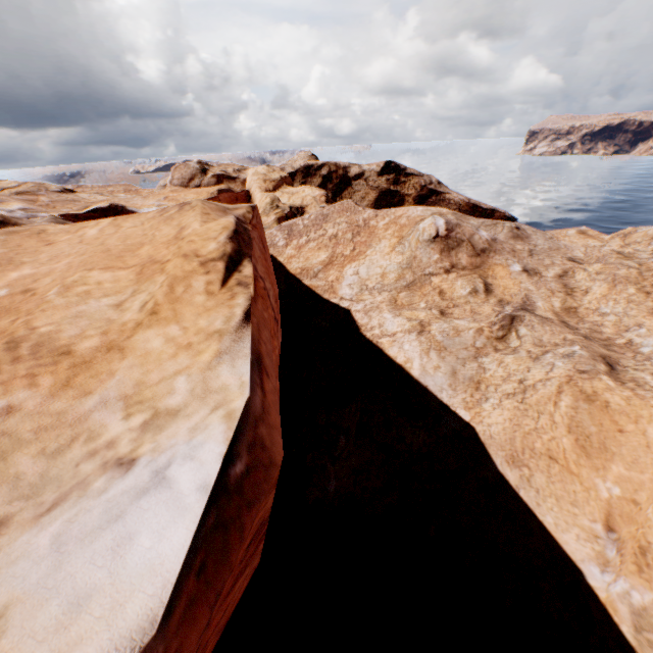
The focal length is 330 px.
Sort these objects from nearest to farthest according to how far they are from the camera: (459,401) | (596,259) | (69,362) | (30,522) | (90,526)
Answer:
(90,526)
(30,522)
(69,362)
(459,401)
(596,259)

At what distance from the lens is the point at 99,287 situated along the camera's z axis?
557 cm

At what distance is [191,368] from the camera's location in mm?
3977

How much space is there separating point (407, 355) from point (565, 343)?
20.7ft

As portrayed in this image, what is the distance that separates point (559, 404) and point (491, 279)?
29.8 ft

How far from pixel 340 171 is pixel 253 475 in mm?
52041

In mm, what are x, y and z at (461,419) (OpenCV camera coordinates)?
(5124, 3538, 12375)

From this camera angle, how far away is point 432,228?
19.6 m

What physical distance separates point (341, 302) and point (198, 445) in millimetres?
17614

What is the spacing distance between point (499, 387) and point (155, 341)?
41.0 ft

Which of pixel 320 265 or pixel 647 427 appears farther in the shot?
pixel 320 265

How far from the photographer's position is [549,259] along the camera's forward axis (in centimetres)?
1892

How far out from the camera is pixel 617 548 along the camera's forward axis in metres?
8.70

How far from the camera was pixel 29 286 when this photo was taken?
5496 mm

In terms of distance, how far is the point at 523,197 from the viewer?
68.2 metres

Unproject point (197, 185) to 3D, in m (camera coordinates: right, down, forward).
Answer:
(-19.52, -21.37, 49.38)

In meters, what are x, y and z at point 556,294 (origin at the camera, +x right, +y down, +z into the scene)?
(11.70, -1.63, 16.61)

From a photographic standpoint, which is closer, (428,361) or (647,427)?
(647,427)

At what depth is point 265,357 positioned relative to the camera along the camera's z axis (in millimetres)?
4496

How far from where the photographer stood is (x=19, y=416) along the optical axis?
11.8 ft

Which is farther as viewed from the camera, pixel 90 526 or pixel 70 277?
pixel 70 277

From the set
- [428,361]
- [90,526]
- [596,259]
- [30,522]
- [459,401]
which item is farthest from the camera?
[596,259]

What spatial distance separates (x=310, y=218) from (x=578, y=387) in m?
21.2
